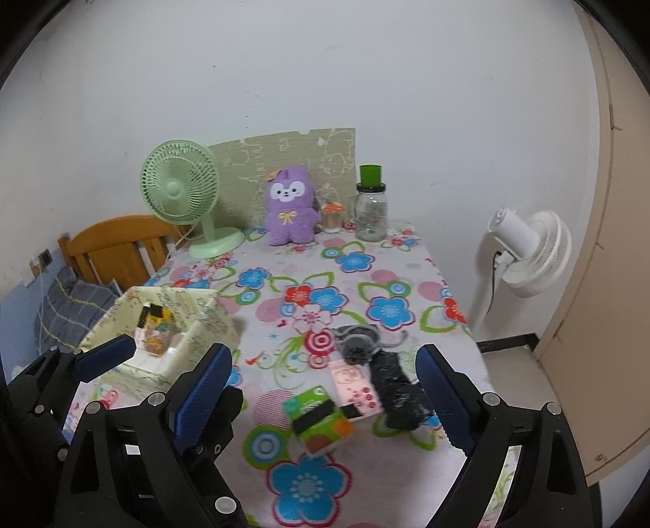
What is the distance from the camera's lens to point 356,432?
23.6 centimetres

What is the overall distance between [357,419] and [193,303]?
0.874 ft

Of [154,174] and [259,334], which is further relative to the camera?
[154,174]

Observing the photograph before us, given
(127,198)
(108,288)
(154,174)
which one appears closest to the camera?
(154,174)

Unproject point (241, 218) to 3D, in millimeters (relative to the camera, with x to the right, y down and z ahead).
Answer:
(-261, -191, 753)

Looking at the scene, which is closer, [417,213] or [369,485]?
[369,485]

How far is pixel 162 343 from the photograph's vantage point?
310 mm

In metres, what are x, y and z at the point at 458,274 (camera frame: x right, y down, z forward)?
(0.497, -0.015, 0.823)

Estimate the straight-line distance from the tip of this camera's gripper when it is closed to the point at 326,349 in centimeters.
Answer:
22.3

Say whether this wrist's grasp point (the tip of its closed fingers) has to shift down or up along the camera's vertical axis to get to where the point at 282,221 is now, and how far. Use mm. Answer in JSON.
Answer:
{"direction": "up", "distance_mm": 179}

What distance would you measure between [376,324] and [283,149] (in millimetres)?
541

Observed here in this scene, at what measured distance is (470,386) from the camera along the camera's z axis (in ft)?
0.241

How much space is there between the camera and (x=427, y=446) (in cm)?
20.7

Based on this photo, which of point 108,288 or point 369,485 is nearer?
point 369,485

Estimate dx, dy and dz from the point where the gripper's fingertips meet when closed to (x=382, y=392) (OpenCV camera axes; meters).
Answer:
(0.066, 0.093, 0.130)

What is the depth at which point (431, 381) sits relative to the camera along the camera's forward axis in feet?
0.303

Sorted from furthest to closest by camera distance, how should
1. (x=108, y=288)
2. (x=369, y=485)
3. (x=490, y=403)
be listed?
(x=108, y=288)
(x=369, y=485)
(x=490, y=403)

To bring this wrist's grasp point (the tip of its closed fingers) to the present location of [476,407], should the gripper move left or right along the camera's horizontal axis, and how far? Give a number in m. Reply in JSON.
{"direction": "right", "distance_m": 0.050}

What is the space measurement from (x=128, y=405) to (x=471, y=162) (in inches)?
38.74

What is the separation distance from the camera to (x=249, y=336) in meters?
0.374

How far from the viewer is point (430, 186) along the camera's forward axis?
2.181 feet

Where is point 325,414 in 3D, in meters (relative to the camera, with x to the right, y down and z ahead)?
(0.003, 0.143, 0.234)

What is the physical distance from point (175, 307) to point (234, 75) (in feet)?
2.097

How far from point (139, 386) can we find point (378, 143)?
29.04 inches

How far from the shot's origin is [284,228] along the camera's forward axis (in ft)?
2.008

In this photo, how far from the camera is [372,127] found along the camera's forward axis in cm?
58.7

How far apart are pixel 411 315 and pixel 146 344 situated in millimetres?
408
